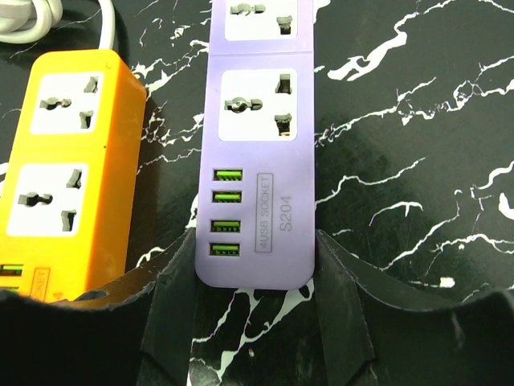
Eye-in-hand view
Operator: Which way should the gripper move sideways to bump into the orange power strip at x=72, y=145, right or left, from the camera's view?
(A) left
(B) right
Robot: (A) left
Operator: Splitting the picture with one vertical line so the orange power strip at x=72, y=145 and the purple power strip at x=261, y=121 land on different sides, which side gets the purple power strip at x=261, y=121: right or left?
(A) left
(B) right
Robot: (B) right
